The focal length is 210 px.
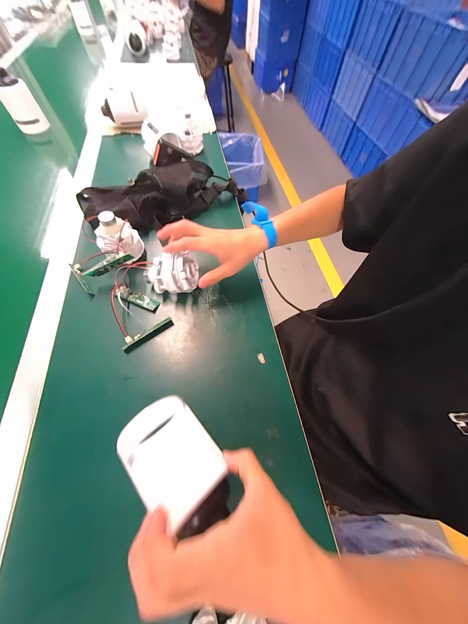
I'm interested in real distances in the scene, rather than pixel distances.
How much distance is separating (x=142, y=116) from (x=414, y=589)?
1.035 meters

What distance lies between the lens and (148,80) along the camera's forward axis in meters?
1.030

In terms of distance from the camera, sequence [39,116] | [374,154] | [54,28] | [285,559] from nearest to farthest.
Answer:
[285,559]
[39,116]
[54,28]
[374,154]

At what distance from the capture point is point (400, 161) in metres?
0.257

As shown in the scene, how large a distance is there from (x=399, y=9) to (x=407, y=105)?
0.523m

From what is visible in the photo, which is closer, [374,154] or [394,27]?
[394,27]

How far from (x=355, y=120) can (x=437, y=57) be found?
0.847 meters

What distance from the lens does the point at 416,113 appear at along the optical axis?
1.302m

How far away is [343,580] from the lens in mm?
150

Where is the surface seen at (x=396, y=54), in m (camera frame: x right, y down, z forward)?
(1.041, -1.643, 1.336)

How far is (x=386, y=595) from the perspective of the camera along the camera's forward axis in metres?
0.154

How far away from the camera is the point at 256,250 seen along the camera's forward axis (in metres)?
0.325

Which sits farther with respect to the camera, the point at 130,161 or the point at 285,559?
the point at 130,161

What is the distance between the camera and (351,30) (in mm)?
1692

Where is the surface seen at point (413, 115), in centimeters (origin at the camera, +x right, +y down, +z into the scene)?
(113.5, -123.7, 132.0)

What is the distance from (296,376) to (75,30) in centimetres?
220.6

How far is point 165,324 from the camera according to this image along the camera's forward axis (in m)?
0.335

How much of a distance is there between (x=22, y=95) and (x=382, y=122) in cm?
222.1

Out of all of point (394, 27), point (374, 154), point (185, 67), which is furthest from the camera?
point (374, 154)

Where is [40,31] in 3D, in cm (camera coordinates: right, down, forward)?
(-98.6, -142.5, 106.5)

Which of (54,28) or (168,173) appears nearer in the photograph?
(168,173)

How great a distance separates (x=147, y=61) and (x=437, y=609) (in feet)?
5.678

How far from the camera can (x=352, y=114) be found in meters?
1.928
